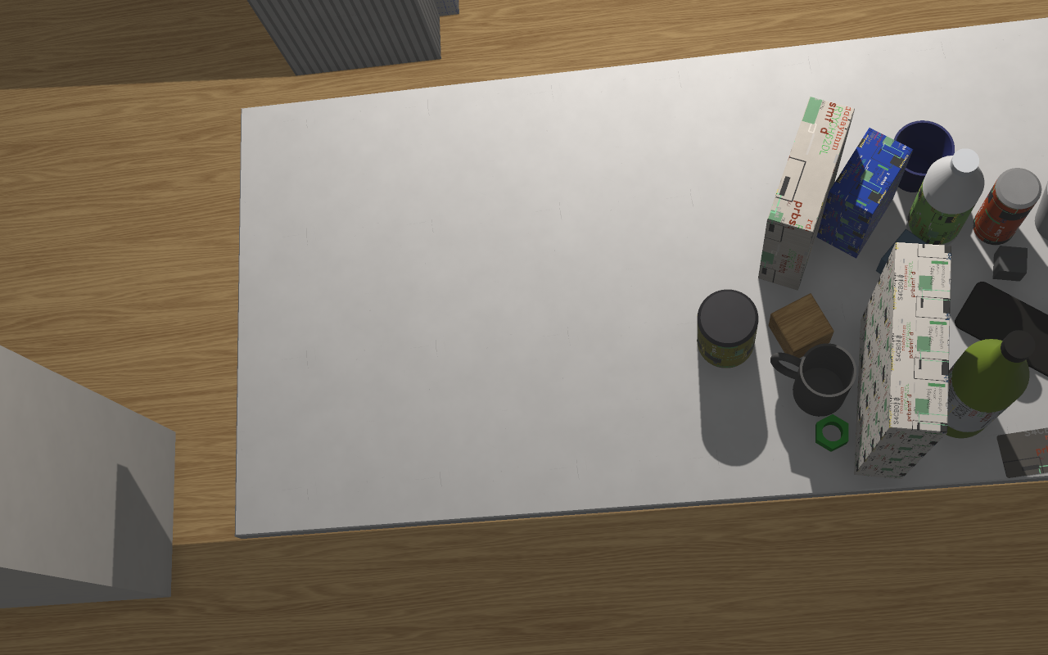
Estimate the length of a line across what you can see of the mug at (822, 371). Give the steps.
Actual size ≈ 8.1 cm
Edges: (793, 390), (849, 354)
Size in the image = √((849 − 793)² + (390 − 354)²) = 67 px
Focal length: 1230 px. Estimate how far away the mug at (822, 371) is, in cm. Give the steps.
Depth = focal length × actual size ÷ size in the image = 1230 × 8.1 ÷ 67 = 148.7 cm
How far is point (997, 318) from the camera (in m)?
1.551
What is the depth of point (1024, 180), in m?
1.467
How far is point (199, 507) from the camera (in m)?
2.614
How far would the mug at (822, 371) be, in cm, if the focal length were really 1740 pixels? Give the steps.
Depth = focal length × actual size ÷ size in the image = 1740 × 8.1 ÷ 67 = 210.4 cm
